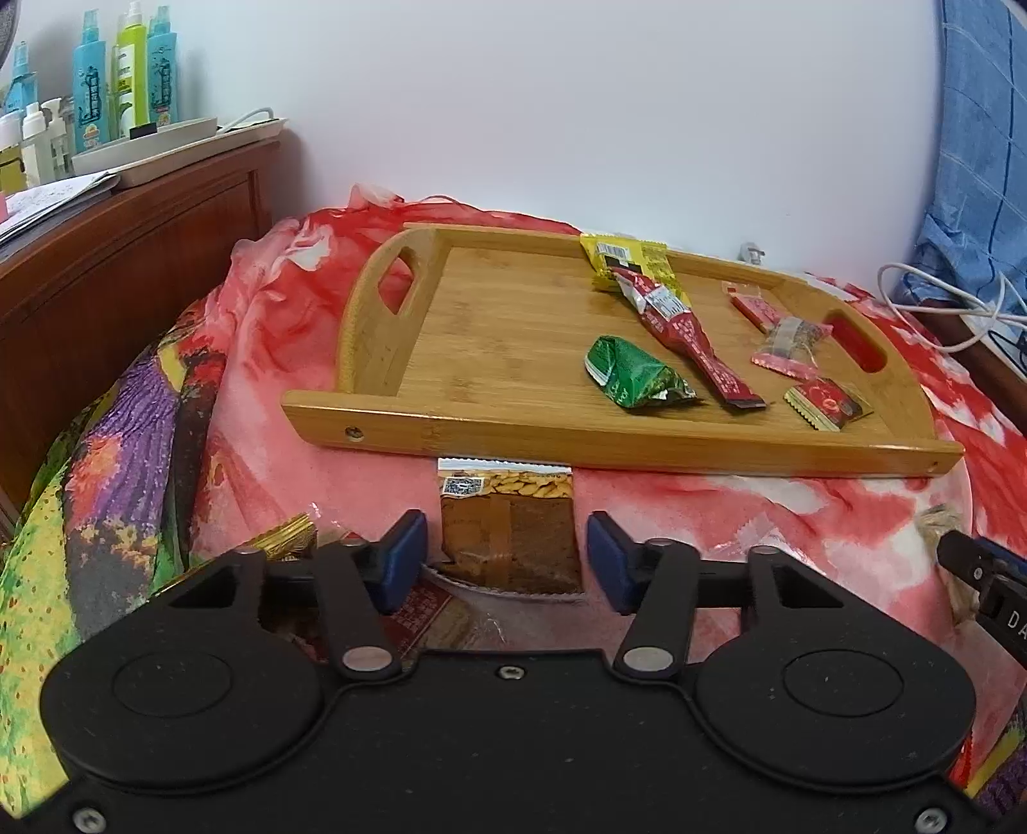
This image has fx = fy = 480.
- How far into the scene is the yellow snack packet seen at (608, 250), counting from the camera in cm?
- The distance between the lens and the yellow snack packet seen at (608, 250) is 35.6 cm.
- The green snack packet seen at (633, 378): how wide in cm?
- The breadth of the green snack packet seen at (633, 378) is about 2.8 cm.
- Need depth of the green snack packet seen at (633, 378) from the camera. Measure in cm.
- From the viewpoint of this photo, the green snack packet seen at (633, 378) is 21.7 cm away.
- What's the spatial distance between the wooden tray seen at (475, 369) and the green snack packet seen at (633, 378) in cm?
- Measured point to point, the wooden tray seen at (475, 369) and the green snack packet seen at (633, 378) are 8.0 cm apart.
